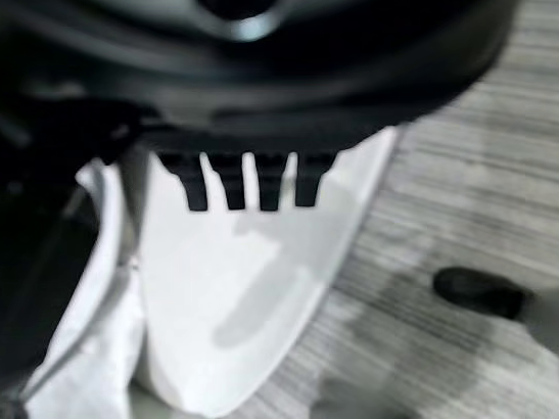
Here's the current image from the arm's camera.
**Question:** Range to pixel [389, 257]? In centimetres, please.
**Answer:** 61.3

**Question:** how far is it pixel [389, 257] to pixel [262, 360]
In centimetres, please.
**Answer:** 36.5

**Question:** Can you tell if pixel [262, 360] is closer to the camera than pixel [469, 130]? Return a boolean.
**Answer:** True

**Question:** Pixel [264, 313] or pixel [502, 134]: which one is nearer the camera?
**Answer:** pixel [264, 313]

